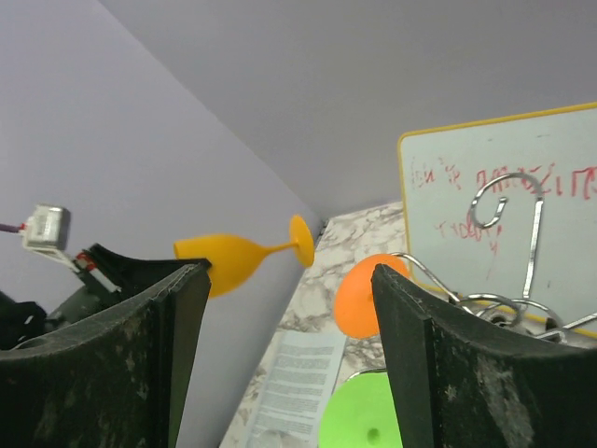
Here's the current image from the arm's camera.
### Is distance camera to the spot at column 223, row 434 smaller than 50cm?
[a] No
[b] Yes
a

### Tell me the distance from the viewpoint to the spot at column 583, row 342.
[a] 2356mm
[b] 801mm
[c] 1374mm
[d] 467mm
d

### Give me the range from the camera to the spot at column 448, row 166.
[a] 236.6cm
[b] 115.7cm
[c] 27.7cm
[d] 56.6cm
d

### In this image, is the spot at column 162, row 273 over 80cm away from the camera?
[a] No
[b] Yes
a

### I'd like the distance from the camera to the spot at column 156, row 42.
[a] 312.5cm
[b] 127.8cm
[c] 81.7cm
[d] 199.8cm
c

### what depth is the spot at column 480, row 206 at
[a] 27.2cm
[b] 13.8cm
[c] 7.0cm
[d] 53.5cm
d

